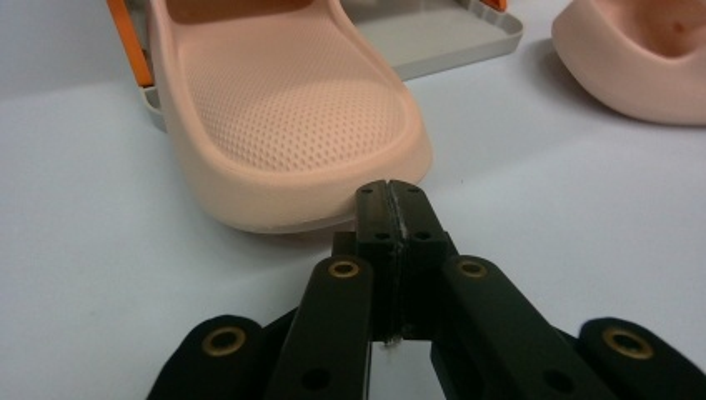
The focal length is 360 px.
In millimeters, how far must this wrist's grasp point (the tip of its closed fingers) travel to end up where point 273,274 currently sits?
46

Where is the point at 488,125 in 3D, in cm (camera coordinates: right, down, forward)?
(7.2, -4.0, 19.3)

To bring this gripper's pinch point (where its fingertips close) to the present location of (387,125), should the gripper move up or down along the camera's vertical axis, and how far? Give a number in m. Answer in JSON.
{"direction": "up", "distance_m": 0.033}

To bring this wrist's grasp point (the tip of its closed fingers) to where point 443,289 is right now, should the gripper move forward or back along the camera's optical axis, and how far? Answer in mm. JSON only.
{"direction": "back", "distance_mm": 42}

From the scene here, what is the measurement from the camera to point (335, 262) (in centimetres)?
7.5

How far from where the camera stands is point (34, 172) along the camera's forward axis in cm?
15.3

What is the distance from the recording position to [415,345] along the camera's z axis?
0.11 m

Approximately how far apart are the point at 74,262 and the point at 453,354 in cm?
13.4

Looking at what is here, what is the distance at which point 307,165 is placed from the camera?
0.10 metres

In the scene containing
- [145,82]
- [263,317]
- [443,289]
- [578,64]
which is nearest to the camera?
[443,289]

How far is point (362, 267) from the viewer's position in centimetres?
7.2

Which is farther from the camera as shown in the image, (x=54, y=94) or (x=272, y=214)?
(x=54, y=94)

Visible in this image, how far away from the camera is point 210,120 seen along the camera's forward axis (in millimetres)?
120

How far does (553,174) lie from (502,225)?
0.05m

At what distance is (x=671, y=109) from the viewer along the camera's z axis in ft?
0.61

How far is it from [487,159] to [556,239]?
49mm

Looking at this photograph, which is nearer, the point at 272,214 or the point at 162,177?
the point at 272,214

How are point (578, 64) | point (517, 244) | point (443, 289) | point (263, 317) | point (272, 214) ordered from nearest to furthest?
point (443, 289) → point (272, 214) → point (263, 317) → point (517, 244) → point (578, 64)

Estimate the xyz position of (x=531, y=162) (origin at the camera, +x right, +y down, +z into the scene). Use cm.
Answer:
(8.8, -1.9, 17.7)

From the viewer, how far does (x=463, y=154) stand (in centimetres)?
17.7

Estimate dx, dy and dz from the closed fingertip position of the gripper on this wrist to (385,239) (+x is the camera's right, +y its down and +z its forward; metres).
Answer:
(-0.003, 0.001, -0.034)

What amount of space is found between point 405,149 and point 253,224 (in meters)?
0.05

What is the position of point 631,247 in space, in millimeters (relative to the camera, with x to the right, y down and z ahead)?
(115, 19, 148)

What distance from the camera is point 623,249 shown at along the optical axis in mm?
148

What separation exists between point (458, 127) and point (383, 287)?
0.438 feet

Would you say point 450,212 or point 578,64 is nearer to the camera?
point 450,212

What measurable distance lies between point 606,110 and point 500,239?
0.413ft
